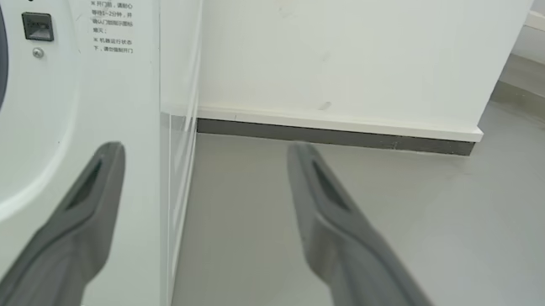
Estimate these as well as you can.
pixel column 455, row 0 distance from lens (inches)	34.5
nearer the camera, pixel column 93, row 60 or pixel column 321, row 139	pixel column 93, row 60
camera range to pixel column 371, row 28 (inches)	35.5
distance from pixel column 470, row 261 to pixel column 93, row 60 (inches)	30.6
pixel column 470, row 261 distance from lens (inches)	32.9
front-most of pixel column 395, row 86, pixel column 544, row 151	pixel column 395, row 86
